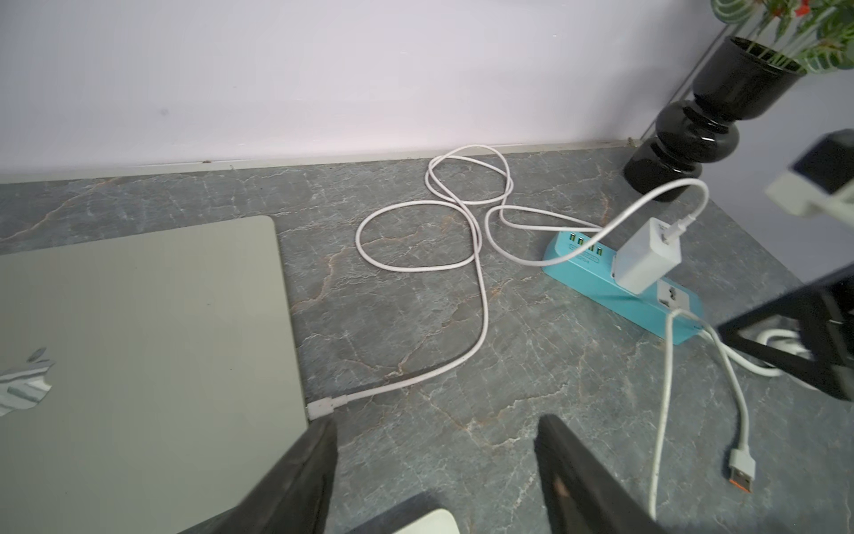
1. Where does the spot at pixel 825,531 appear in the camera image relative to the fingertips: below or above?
Below.
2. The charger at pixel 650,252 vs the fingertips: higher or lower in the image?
Higher.
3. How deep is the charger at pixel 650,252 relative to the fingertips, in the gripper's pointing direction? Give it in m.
0.184 metres.
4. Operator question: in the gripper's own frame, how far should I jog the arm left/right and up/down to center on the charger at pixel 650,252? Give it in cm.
Right by 20.2 centimetres; down by 2.7 centimetres.
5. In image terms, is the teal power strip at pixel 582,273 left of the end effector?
No.
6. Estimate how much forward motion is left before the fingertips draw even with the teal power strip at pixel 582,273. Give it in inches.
8.3 inches.
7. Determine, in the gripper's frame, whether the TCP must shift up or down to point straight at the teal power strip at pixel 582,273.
Down.
